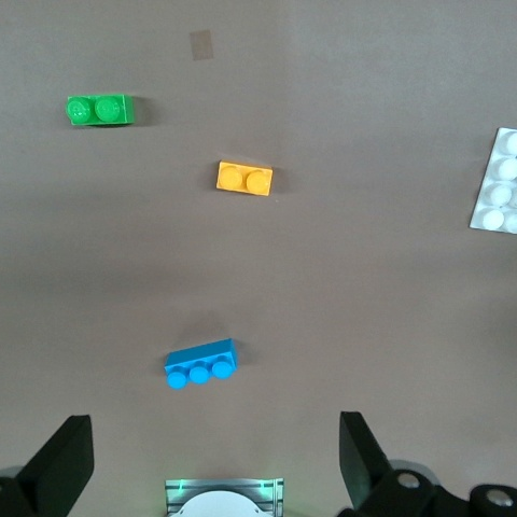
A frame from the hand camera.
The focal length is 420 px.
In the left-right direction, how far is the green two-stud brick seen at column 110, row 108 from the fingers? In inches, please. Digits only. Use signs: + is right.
-5.3
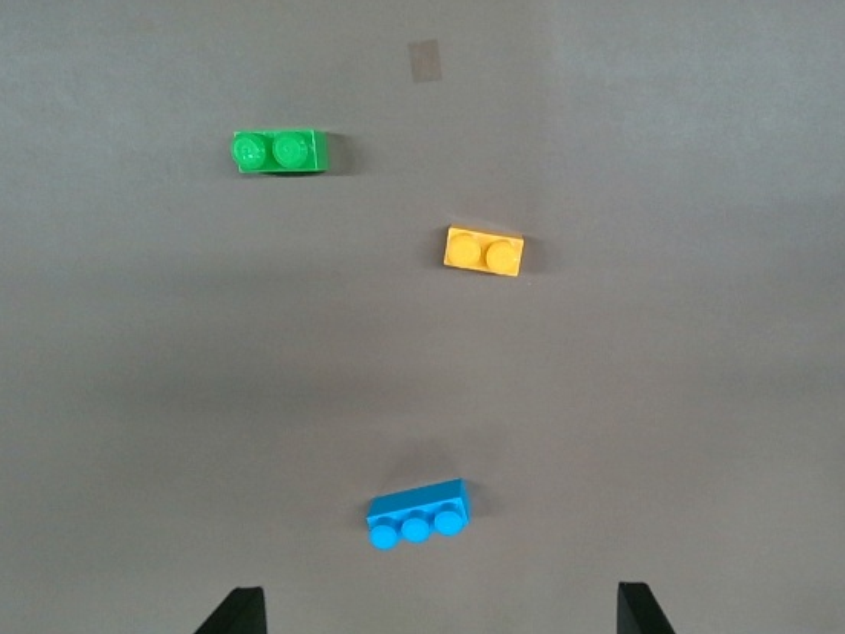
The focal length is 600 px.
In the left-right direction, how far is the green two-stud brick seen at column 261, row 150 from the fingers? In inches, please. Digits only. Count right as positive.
-6.2
